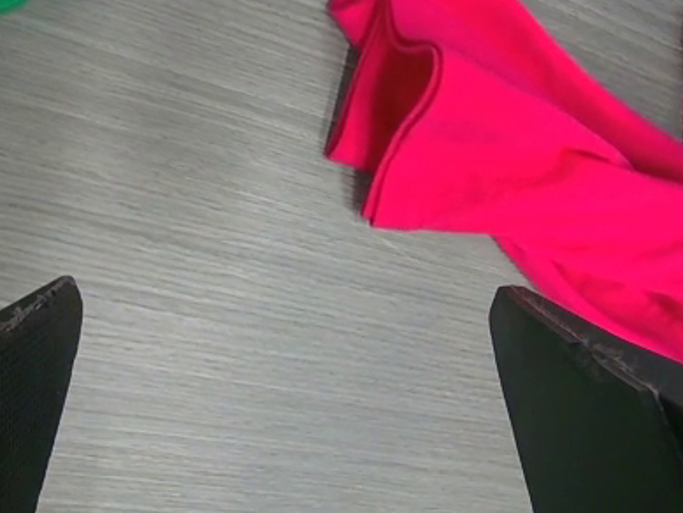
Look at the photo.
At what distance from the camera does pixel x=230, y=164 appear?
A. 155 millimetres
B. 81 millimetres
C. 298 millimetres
C.
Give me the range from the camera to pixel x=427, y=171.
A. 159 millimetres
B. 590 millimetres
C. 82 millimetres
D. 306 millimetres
D.
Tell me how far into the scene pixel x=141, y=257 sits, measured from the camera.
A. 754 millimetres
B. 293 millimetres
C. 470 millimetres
B.
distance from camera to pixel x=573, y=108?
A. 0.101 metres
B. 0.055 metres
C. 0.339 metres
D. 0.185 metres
C.
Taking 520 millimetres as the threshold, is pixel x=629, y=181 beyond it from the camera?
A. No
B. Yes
A.
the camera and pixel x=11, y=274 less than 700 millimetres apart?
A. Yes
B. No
A.
